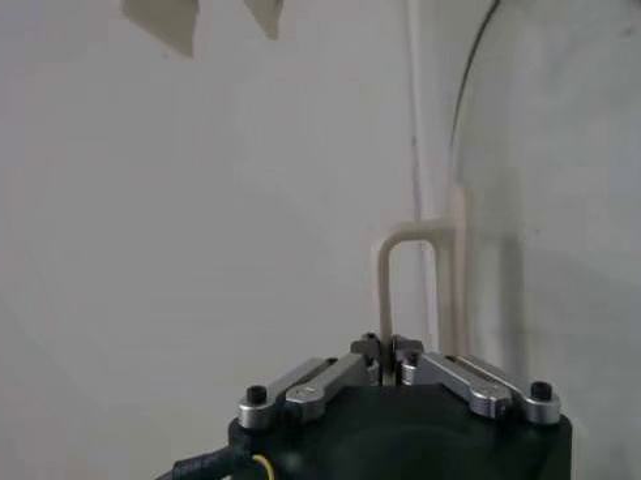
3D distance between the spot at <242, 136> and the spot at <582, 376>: 20in.
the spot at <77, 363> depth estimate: 25in.
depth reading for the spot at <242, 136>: 23in.
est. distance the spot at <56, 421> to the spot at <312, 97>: 23in.
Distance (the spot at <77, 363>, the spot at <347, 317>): 15in.
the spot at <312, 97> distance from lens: 22in.
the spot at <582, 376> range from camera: 6in.
